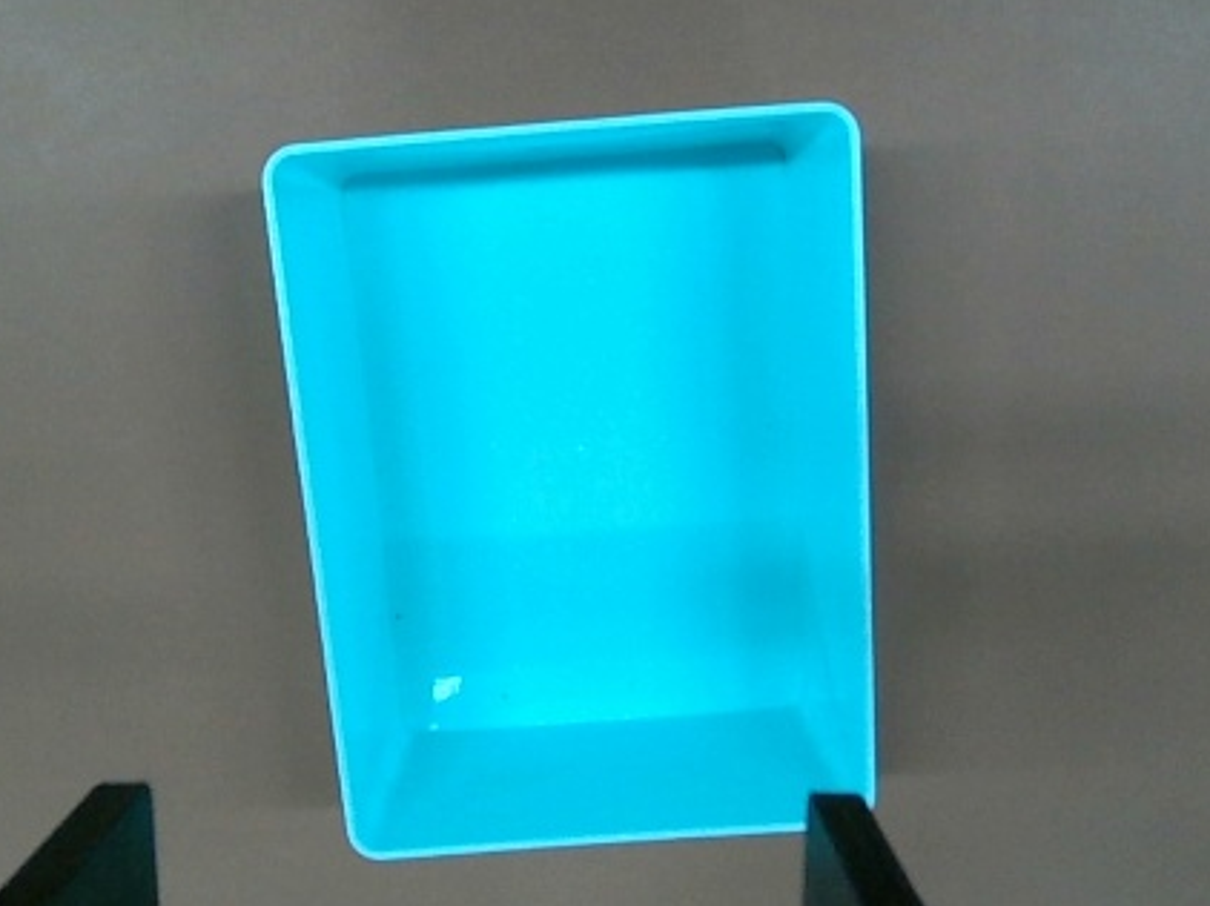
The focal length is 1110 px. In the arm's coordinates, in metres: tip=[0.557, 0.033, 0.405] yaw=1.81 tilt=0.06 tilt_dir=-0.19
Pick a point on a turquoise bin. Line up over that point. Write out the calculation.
Turquoise bin: pixel (572, 342)
Going straight down, the gripper lands at: (553, 395)
Error right in the image ≈ 0.010 m
Error up in the image ≈ 0.026 m
Image right, in the arm's axes = (cos(yaw), sin(yaw)) = (cos(1.81), sin(1.81)) = (-0.237, 0.972)
Image up, in the arm's axes = (-sin(yaw), cos(yaw)) = (-0.972, -0.237)
Move = error right × image right + error up × image up = 0.010 × (-0.237, 0.972) + 0.026 × (-0.972, -0.237) = (-0.028, 0.004) m
Goal = tip + move = (0.557, 0.033) + (-0.028, 0.004) = (0.529, 0.037) m
Distance to move = √((-0.028)² + 0.004²) = 0.028 m
Lined up before moving (within 0.02 m)? 0.028 ≥ 0.02, so no
